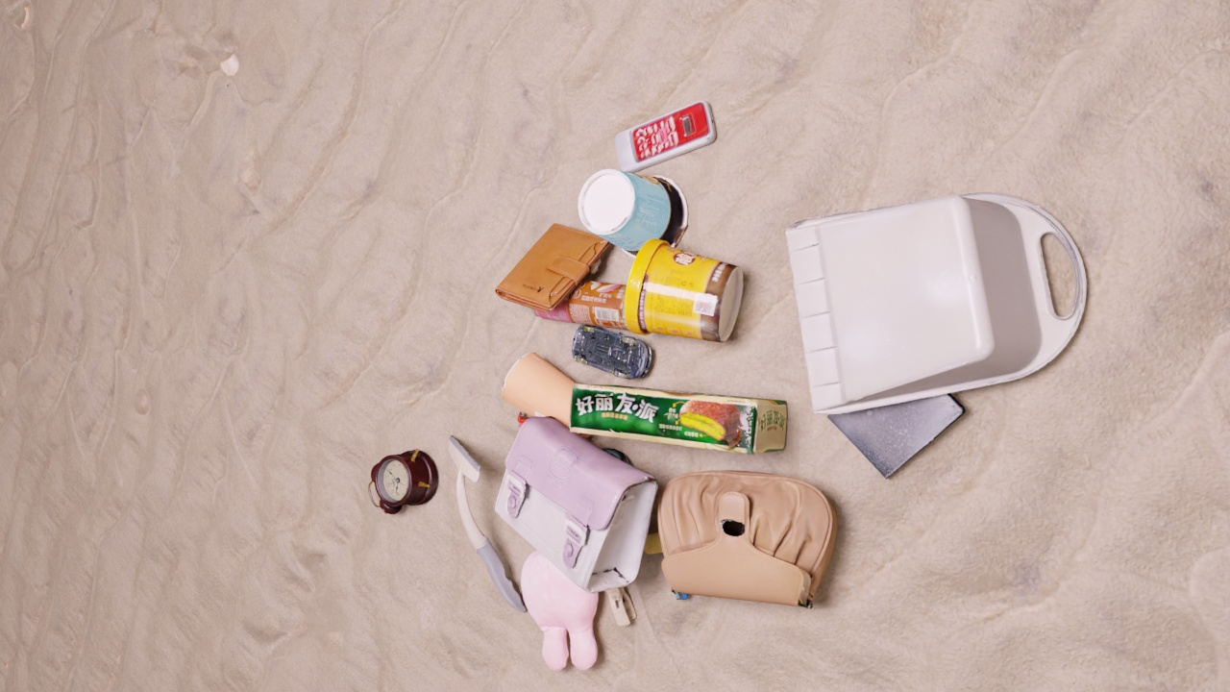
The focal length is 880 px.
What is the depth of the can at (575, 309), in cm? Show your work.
Opposite edges: (533, 312), (626, 325)
Actual span ≈ 12.2 cm
Apparent span = √((626 − 533)² + (325 − 312)²) = 94 px
Depth = focal length × actual span / apparent span = 880 × 12.2 / 94 = 114.2 cm
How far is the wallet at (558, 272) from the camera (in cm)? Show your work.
Opposite edges: (585, 231), (520, 304)
Actual span ≈ 12.8 cm
Apparent span = √((585 − 520)² + (304 − 231)²) = 98 px
Depth = focal length × actual span / apparent span = 880 × 12.8 / 98 = 114.9 cm
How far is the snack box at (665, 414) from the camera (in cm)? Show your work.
Opposite edges: (571, 410), (787, 429)
Actual span ≈ 25.9 cm
Apparent span = √((787 − 571)² + (429 − 410)²) = 217 px
Depth = focal length × actual span / apparent span = 880 × 25.9 / 217 = 105.0 cm
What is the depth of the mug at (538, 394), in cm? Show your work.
Opposite edges: (504, 378), (572, 397)
Actual span ≈ 9.3 cm
Apparent span = √((572 − 504)² + (397 − 378)²) = 71 px
Depth = focal length × actual span / apparent span = 880 × 9.3 / 71 = 115.3 cm
